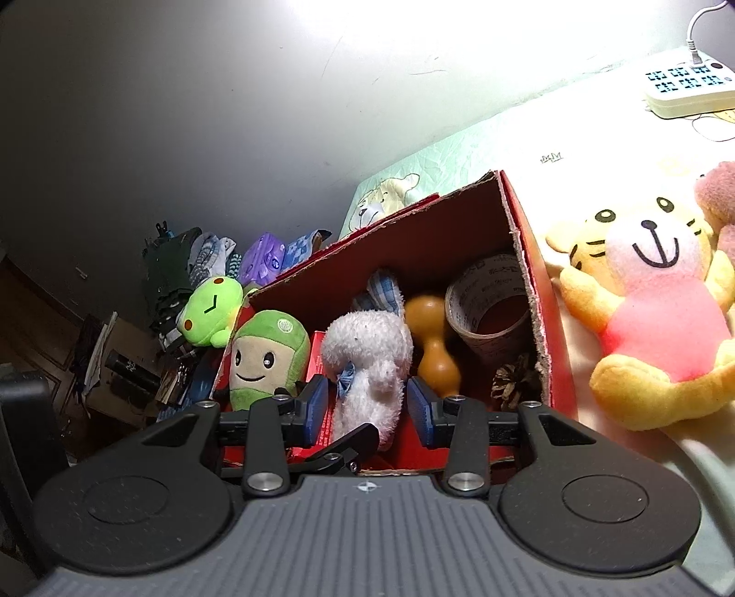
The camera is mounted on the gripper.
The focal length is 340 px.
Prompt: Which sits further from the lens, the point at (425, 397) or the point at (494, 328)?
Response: The point at (494, 328).

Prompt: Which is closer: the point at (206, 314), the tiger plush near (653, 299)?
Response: The tiger plush near (653, 299).

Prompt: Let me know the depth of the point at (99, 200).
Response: 33 inches.

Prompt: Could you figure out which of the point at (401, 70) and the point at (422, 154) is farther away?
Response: The point at (422, 154).

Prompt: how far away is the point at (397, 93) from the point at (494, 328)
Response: 18 inches.

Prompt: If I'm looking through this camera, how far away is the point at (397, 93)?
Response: 21 inches.

